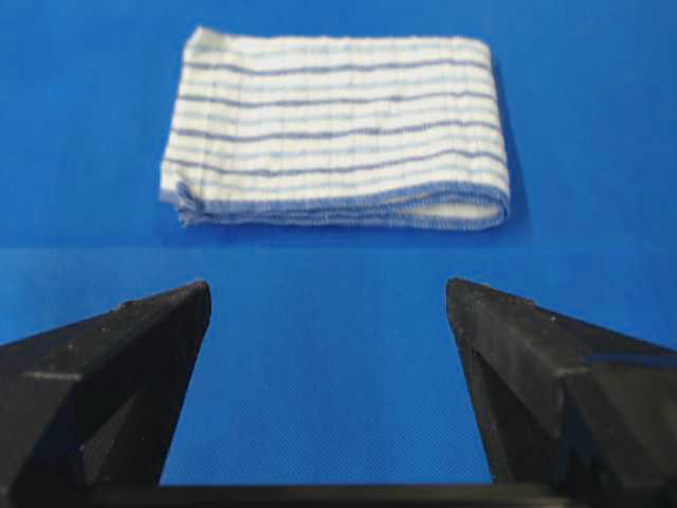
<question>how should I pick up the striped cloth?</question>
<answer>Pinch all the layers together at one edge and lift gently so it doesn't come undone.</answer>
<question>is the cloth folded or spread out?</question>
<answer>It's folded into a flat, roughly rectangular stack.</answer>
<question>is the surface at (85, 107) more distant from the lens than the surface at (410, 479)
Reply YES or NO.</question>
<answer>YES</answer>
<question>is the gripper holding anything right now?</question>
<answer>No, the jaws are open with nothing between them.</answer>
